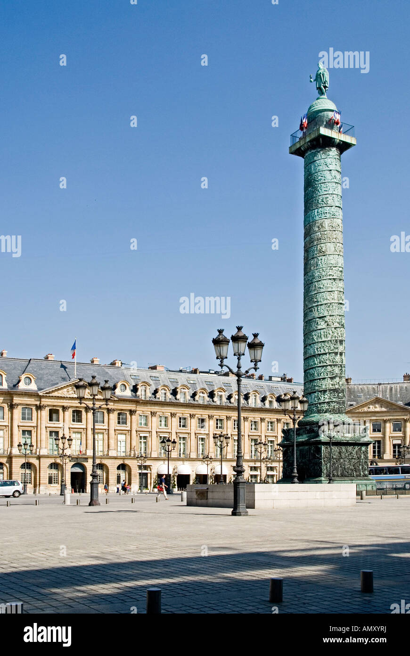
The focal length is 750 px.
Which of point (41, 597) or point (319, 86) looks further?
point (319, 86)

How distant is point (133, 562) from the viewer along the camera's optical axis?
10938 millimetres

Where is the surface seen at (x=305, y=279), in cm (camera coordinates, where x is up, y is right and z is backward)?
(260, 540, -4022)

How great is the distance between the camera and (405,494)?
136ft

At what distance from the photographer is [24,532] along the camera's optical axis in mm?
16953

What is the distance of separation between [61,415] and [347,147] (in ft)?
138

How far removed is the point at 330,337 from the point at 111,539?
26.0 meters

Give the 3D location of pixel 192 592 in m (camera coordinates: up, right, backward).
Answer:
(-3.02, -0.14, -8.56)

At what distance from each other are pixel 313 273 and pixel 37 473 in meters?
40.2

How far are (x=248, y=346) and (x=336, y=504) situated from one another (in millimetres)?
8262

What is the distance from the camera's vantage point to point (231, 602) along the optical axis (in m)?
7.95

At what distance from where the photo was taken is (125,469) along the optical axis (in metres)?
75.4

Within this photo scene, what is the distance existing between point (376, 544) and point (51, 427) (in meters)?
60.9

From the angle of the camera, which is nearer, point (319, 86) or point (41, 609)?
point (41, 609)

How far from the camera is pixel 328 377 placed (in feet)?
127

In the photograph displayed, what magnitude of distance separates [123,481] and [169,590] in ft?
221

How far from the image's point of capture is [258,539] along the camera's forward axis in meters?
14.5

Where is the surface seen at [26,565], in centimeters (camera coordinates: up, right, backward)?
(-344, -260, -1084)

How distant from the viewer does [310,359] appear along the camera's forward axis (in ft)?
130

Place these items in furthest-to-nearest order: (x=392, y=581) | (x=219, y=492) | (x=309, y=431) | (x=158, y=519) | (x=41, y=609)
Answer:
(x=309, y=431) > (x=219, y=492) > (x=158, y=519) > (x=392, y=581) > (x=41, y=609)
